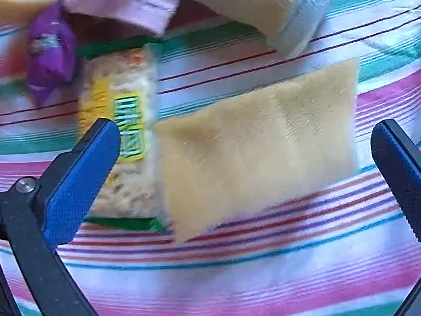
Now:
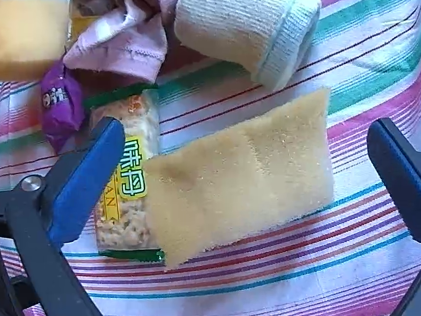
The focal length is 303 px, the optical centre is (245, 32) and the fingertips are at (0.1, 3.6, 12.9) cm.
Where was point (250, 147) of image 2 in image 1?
[280, 111]
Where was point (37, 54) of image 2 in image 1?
out of view
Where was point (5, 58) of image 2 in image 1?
out of view
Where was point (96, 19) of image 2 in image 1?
out of view
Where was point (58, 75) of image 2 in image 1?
[52, 20]
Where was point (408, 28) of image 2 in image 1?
[418, 17]
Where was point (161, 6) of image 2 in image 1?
out of view
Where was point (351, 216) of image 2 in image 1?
[352, 192]
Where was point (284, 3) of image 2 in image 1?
out of view
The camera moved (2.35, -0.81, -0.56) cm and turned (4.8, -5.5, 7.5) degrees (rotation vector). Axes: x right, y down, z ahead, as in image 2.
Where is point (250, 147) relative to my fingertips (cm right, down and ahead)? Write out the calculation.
Same point in image 1: (280, 111)
Lens distortion: small
With the camera's turn undone = (280, 111) rotated by (-4.8, 5.5, -7.5) degrees = (323, 133)
Disparity in x = 323 - 250 = 73 px
Pixels from centre = 323 - 245 = 78 px
Depth = (focal length × move right - pixels from centre × move ahead) / disparity = (303 × 2.35 - 78 × (-0.56)) / 73 = (712.05 - (-43.68)) / 73 = 755.73 / 73 = 10.4 cm
Right of the camera ≈ 0.2 cm
Down from the camera ≈ 4.1 cm
Offset = (right, down, depth) - fingertips = (0.2, 4.1, 10.4) - (0.1, 3.6, 12.9) = (0.1, 0.5, -2.5) cm
Between the fingers? maybe
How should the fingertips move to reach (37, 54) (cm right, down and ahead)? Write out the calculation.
Same point in image 1: out of view, so can't triangulate
Depth ≈ 17.1 cm
Right of the camera ≈ -14.3 cm
Down from the camera ≈ 1.5 cm
Offset = (right, down, depth) - fingertips = (-14.3, 1.5, 17.1) - (0.1, 3.6, 12.9) = (-14.4, -2.1, 4.2) cm
Between the fingers? no
